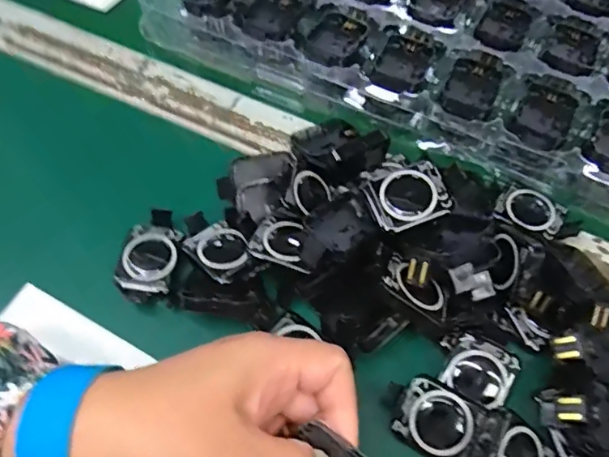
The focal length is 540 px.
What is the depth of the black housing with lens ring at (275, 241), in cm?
28.7
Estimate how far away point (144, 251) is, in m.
0.29
